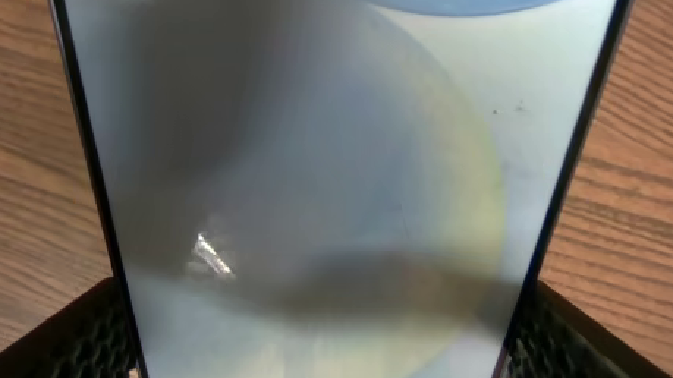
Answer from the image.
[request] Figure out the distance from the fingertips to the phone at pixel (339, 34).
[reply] approx. 5.9 cm
